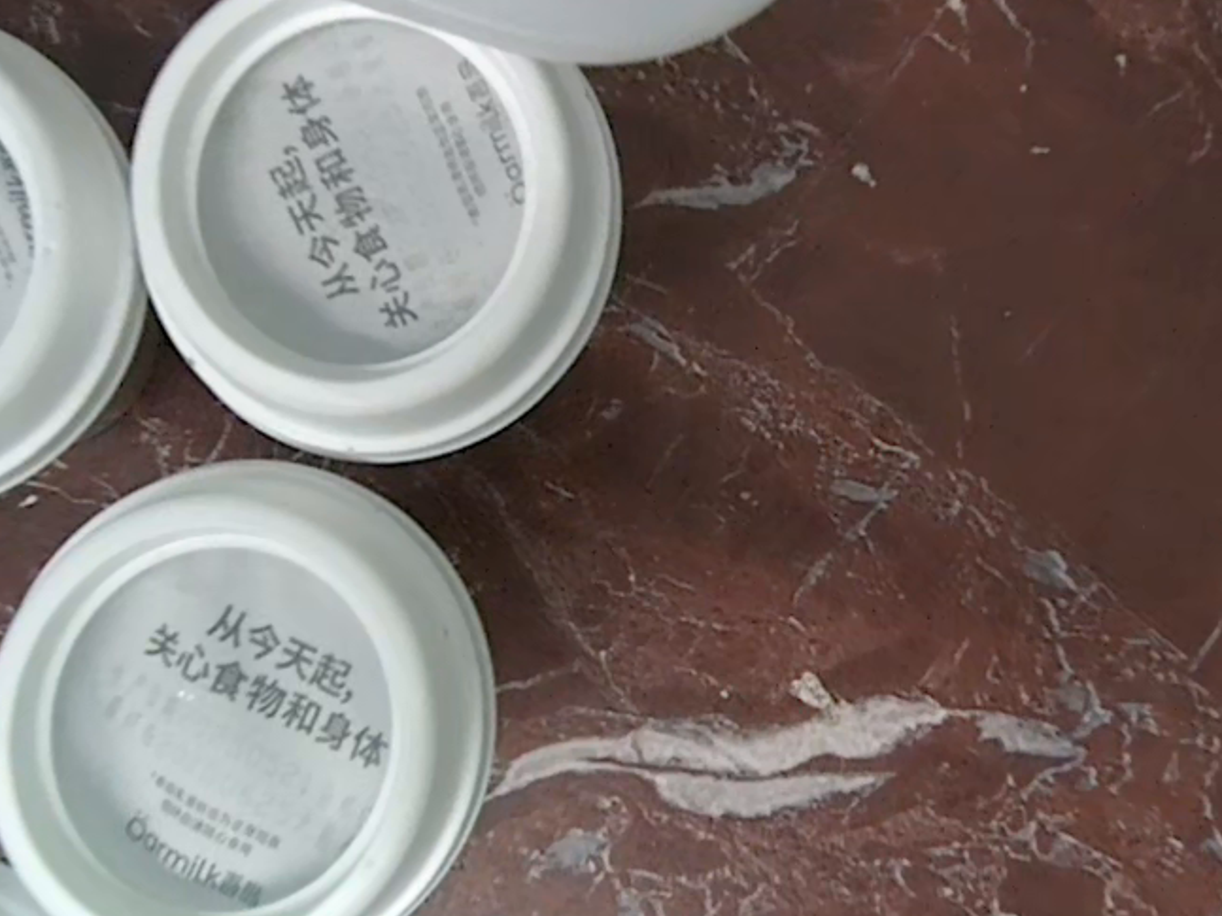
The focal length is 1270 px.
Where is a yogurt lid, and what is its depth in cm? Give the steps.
Position in the image: (378, 184)
Opposite edges: (136, 169), (600, 305)
Apparent span = √((600 - 136)² + (305 - 169)²) = 484 px
Actual span ≈ 6.8 cm
Distance = focal length × actual span / apparent span = 1270 × 6.8 / 484 = 17.8 cm
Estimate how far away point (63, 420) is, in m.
0.192
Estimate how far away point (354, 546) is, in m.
0.184
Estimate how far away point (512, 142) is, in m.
0.193
